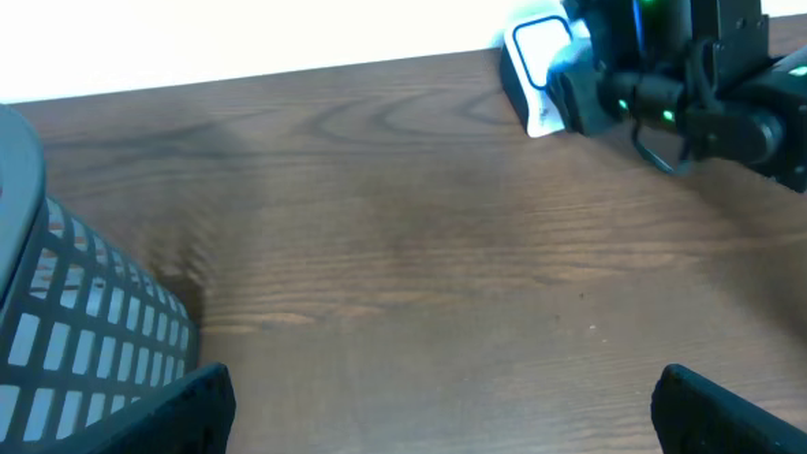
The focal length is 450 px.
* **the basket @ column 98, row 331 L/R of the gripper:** Left
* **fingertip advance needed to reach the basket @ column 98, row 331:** 15.9cm
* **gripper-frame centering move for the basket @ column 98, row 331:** 22.4cm to the left and 11.4cm down
